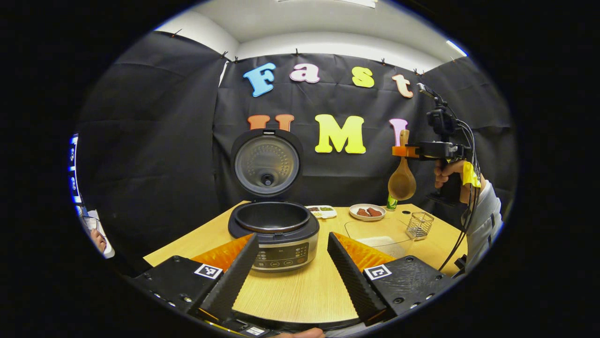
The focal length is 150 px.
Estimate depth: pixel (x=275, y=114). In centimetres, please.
94.5 centimetres.

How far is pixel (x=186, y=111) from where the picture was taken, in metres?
0.657 metres.

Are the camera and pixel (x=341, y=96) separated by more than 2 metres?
Nope.

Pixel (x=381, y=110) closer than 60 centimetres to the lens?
Nope.

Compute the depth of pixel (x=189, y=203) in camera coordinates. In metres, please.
0.731 metres.

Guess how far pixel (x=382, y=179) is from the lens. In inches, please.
35.6 inches.

